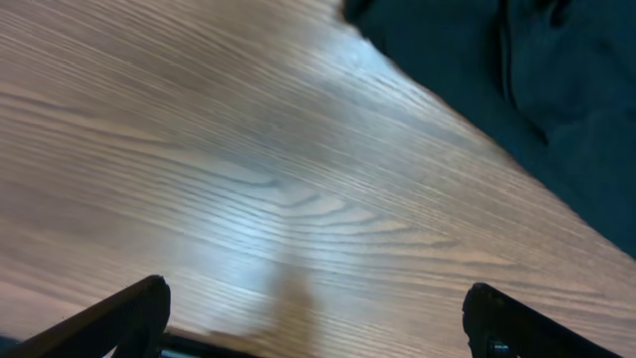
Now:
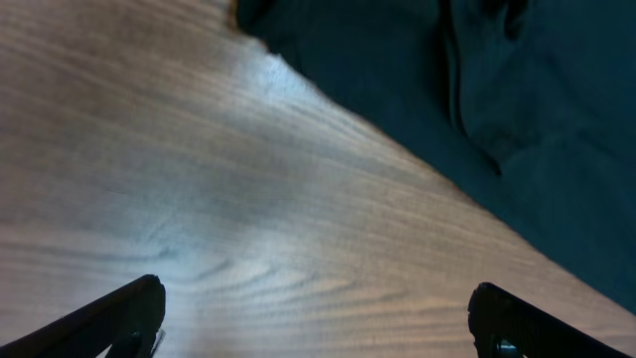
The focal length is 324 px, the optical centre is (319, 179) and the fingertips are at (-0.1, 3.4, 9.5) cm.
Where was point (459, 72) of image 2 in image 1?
[511, 54]
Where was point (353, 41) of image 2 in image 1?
[426, 30]
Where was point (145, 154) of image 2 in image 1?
[270, 108]
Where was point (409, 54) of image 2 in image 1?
[471, 40]
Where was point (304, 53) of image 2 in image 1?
[389, 39]
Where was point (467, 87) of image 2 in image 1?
[519, 67]
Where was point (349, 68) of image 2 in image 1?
[421, 50]
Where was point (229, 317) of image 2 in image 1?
[310, 240]
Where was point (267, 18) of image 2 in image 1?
[366, 13]
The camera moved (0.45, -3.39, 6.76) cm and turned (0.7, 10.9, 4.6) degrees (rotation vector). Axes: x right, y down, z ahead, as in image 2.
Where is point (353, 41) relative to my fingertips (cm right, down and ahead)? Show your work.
In image 1: (426, 30)
Lens distortion: small
Without the rotation = (426, 30) rotated by (-0.7, -10.9, -4.6) degrees = (349, 35)
Shift in y = 35 − 41 = -6 px, too small to triangulate
Depth ≈ 17.9 cm
Right of the camera = (x − centre x) × depth / focal length = (353 − 319) × 17.9 / 324 = 1.9 cm
Down from the camera = (y − centre y) × depth / focal length = (41 − 179) × 17.9 / 324 = -7.6 cm
Offset = (right, down, depth) − fingertips = (1.9, -7.6, 17.9) − (-0.1, 3.4, 9.5) = (2.0, -11.0, 8.4) cm
Is that point where the fingertips would close? no
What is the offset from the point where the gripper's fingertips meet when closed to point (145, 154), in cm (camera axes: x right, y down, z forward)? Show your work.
In image 1: (270, 108)
Lens distortion: small
Without the rotation = (270, 108) rotated by (-0.7, -10.9, -4.6) degrees = (199, 116)
Shift in x = 199 − 145 = 54 px
Pixels from centre = 199 − 319 = -120 px
Depth = (focal length × move right − pixels from centre × move ahead) / shift = (324 × 0.45 − (-120) × 6.76) / 54 = (145.8 − (-811.2)) / 54 = 957 / 54 = 17.7 cm
Right of the camera = (x − centre x) × depth / focal length = (145 − 319) × 17.7 / 324 = -9.5 cm
Down from the camera = (y − centre y) × depth / focal length = (154 − 179) × 17.7 / 324 = -1.4 cm
Offset = (right, down, depth) − fingertips = (-9.5, -1.4, 17.7) − (-0.1, 3.4, 9.5) = (-9.4, -4.8, 8.2) cm
Is that point where the fingertips would close? no
